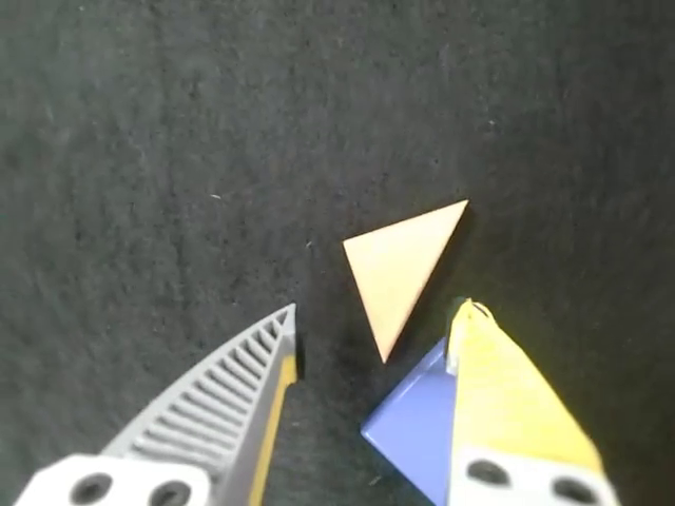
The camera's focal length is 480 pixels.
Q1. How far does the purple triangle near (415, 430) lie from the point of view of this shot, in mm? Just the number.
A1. 124

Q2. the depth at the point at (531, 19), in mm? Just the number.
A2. 124

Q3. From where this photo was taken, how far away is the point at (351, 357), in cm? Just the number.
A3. 13.2

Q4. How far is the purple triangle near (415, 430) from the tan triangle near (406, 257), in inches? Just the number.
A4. 1.8

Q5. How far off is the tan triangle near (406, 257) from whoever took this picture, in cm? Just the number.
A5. 12.5

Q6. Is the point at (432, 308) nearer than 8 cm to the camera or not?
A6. no

